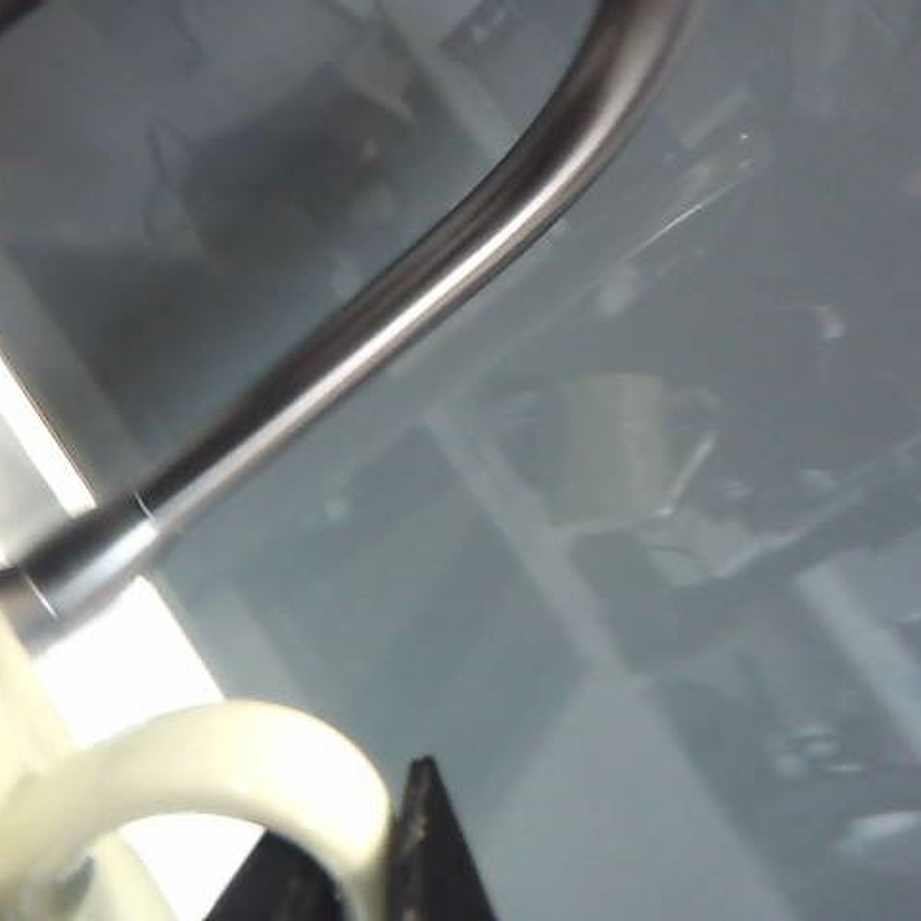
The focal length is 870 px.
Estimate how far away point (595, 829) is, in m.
0.361
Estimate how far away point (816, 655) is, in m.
0.323
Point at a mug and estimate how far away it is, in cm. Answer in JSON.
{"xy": [18, 835], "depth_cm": 7.9}
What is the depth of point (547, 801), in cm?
36.6
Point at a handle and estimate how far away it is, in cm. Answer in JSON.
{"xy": [269, 766], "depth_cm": 7.6}
